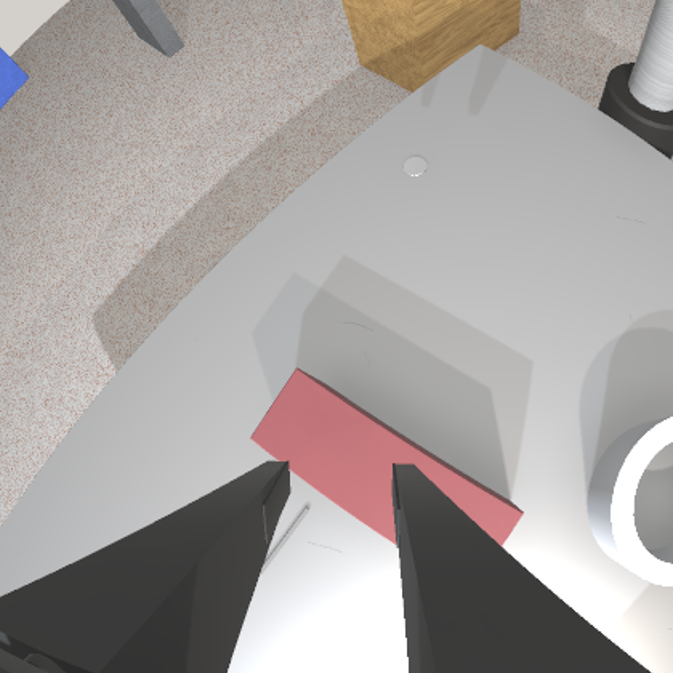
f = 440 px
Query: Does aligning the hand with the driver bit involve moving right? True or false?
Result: False
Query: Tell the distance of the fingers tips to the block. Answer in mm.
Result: About 103 millimetres straight-line.
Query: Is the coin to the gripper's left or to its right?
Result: Looks like right.
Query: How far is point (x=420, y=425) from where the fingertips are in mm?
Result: It's 163 millimetres.
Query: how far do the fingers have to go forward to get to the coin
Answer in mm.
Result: Approx. 220 millimetres.
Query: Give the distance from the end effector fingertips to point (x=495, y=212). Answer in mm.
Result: Approximately 252 millimetres.
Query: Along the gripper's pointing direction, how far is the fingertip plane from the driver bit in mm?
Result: 142 millimetres more.
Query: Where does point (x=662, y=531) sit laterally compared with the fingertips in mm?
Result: 201 millimetres right, more or less.
